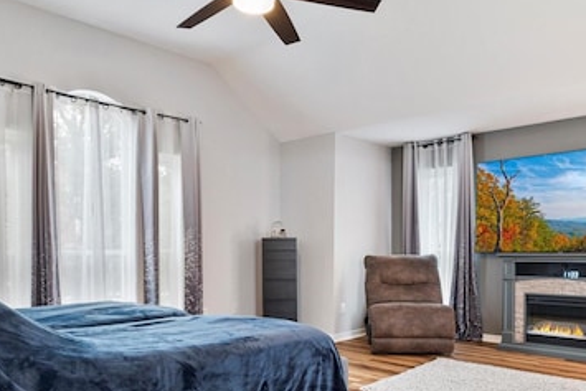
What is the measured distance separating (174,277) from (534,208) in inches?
149

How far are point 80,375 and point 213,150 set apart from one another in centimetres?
401

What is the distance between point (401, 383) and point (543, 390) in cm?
101

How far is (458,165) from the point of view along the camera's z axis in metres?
5.62

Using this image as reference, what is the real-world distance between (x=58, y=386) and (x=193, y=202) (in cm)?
353

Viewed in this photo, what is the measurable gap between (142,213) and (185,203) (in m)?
0.46

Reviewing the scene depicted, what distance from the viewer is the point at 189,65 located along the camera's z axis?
5.17 metres

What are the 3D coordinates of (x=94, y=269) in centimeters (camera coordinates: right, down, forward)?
(-169, 65, 416)

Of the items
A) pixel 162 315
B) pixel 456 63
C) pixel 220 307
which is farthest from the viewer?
pixel 220 307

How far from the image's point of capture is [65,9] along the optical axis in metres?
4.16

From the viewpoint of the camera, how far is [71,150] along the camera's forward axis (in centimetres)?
420

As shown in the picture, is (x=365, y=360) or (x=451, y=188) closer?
(x=365, y=360)

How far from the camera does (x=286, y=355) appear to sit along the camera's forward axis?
2.01m

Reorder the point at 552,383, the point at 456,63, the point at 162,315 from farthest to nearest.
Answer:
1. the point at 456,63
2. the point at 552,383
3. the point at 162,315

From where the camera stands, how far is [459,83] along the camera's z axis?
4.38m

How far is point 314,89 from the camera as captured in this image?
5.08 metres

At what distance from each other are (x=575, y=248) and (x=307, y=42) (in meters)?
3.29

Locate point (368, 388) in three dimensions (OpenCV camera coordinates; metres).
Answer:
(0.57, 1.45, 3.48)

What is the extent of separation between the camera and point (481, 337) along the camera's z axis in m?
5.29

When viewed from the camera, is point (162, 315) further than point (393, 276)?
No

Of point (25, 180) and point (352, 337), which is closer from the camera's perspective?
point (25, 180)

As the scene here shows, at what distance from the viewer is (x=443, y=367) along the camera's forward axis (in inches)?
159

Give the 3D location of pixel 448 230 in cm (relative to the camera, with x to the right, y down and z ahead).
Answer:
(184, 43, 568)
